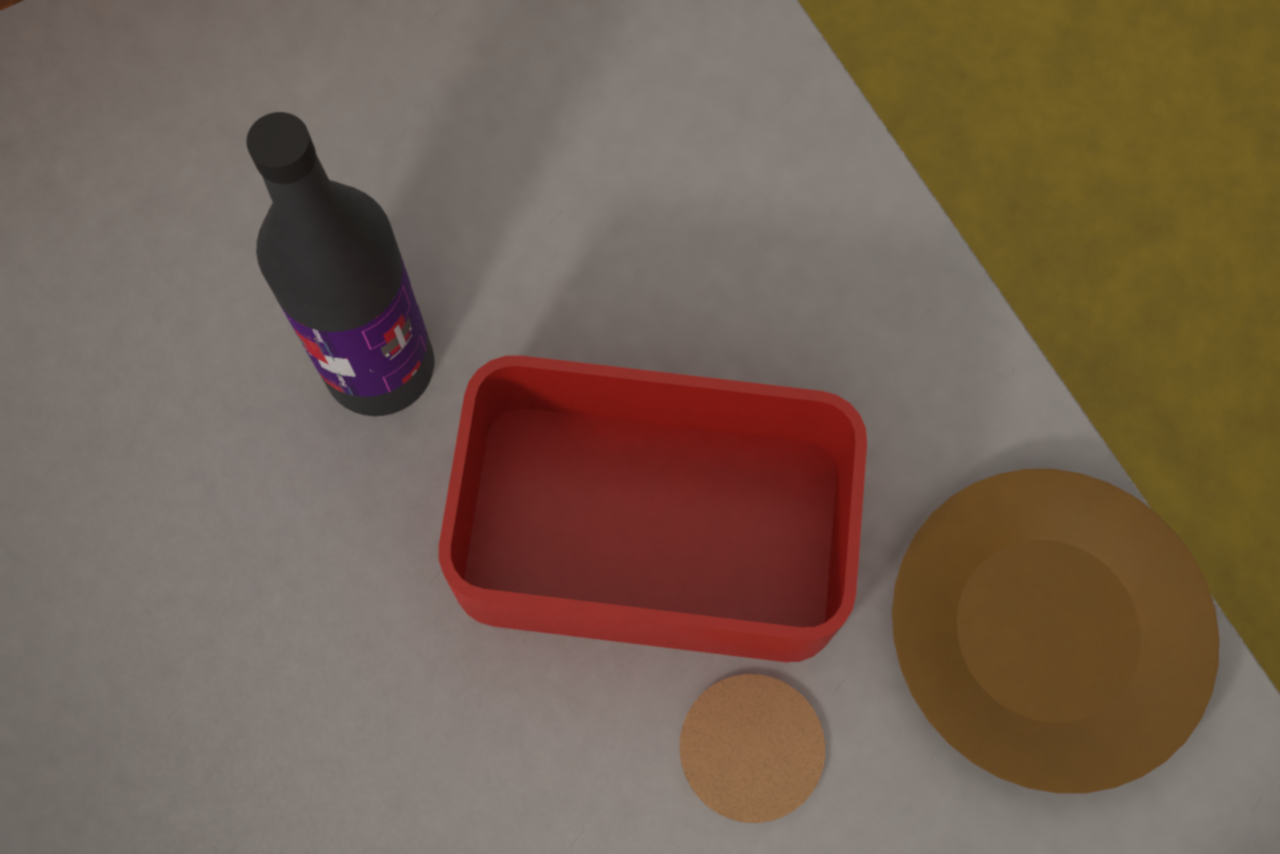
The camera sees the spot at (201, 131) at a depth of 102.1cm.
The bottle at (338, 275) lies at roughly 76.5cm from the camera.
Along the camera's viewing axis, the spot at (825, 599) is 91.7cm out.
